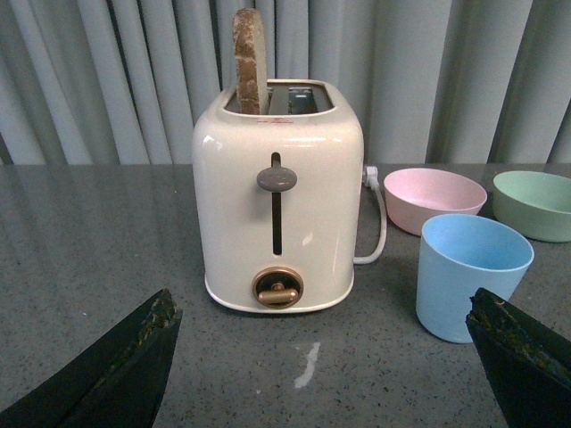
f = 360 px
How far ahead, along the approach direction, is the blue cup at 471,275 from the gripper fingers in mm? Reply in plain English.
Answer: It's 108 millimeters.
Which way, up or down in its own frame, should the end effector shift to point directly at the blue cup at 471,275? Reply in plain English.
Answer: Move down.
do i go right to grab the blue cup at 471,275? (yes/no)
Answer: yes
